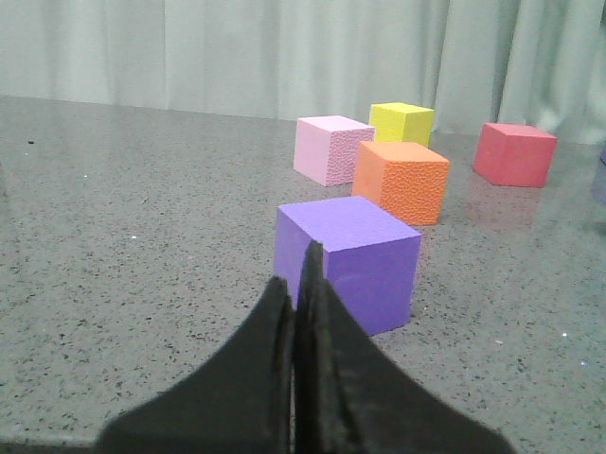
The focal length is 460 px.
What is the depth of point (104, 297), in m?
0.274
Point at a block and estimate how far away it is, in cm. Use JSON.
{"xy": [371, 250], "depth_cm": 23.6}
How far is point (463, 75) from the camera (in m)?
0.746
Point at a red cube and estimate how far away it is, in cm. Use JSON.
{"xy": [514, 155], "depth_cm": 52.5}
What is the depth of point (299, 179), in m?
0.501
